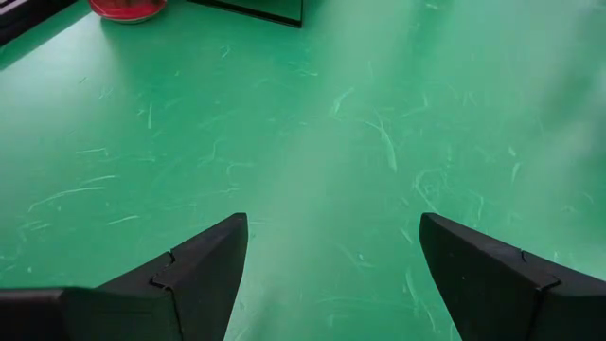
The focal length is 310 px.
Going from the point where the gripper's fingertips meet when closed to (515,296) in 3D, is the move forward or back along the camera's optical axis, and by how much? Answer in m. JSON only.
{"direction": "back", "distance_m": 0.045}

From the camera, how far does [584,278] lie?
0.202ft

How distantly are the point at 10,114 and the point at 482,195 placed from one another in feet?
1.069

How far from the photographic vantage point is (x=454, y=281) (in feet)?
0.284

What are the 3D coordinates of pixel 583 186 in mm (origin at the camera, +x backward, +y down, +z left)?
(-220, 9, -201)

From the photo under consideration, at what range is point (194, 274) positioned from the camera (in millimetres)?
67

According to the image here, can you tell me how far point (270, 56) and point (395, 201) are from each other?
0.165 meters

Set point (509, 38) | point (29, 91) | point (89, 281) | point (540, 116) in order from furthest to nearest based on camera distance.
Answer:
point (509, 38) → point (540, 116) → point (29, 91) → point (89, 281)

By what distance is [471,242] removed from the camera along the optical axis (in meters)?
0.080

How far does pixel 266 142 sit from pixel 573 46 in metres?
0.354

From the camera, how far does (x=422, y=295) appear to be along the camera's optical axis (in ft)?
0.544

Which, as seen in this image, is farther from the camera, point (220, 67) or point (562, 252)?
point (220, 67)

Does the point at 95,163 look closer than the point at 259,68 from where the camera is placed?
Yes

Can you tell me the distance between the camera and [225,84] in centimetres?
24.2

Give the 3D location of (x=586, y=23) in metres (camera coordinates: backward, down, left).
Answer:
(-0.358, -0.177, -0.331)

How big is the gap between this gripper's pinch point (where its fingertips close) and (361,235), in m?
0.078

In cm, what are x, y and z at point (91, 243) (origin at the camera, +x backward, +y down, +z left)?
(-16.5, 3.8, 11.6)

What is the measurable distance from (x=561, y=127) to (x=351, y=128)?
18.1 cm

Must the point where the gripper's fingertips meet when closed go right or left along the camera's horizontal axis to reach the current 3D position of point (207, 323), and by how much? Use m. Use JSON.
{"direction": "left", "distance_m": 0.034}

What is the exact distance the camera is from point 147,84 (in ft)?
0.769

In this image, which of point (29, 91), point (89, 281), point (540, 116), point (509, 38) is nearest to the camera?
point (89, 281)

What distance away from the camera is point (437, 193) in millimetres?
203

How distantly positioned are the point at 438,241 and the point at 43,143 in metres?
0.239

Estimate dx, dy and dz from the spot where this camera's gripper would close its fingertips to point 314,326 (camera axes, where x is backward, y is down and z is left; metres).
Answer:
(-0.044, 0.057, 0.006)

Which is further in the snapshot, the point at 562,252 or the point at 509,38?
the point at 509,38

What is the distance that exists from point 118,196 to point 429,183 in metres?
0.197

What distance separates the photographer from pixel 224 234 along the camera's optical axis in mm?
86
